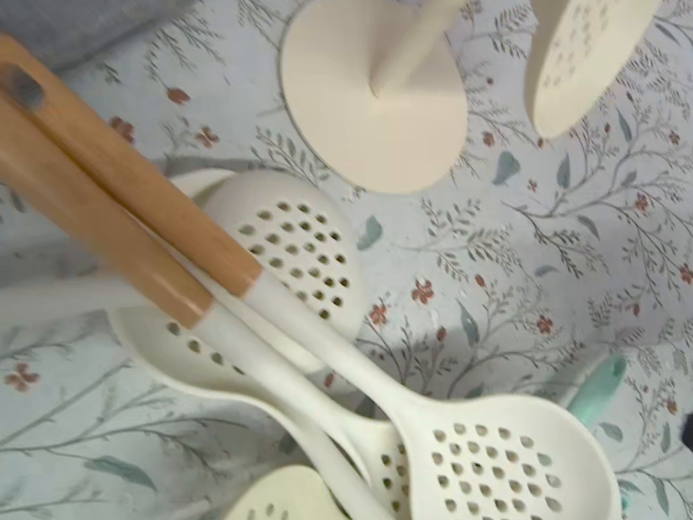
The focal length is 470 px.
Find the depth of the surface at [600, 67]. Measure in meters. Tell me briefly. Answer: The range from the camera to the surface at [600, 67] is 0.233 m.
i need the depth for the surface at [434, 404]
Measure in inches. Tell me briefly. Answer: The z-distance from the camera to the surface at [434, 404] is 9.4 in.
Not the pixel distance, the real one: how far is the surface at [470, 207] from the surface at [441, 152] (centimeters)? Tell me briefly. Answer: The distance of the surface at [470, 207] from the surface at [441, 152] is about 4.2 cm.
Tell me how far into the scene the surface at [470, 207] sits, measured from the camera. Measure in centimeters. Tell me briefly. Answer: The surface at [470, 207] lies at roughly 32.9 cm from the camera.
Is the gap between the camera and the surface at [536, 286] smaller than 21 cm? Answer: No
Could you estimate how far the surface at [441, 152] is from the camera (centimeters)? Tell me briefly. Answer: The surface at [441, 152] has a depth from the camera of 32.7 cm.
